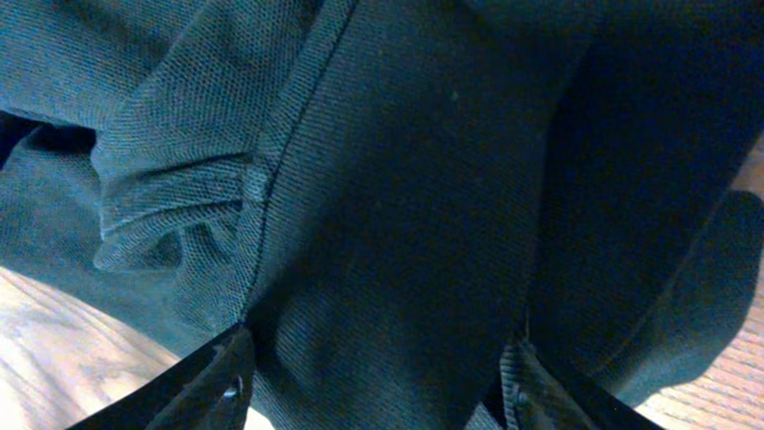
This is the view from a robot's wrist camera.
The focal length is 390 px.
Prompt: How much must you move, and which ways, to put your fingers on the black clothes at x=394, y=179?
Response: right 0.4 cm, up 4.1 cm and forward 1.1 cm

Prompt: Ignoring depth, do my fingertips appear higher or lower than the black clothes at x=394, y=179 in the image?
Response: lower

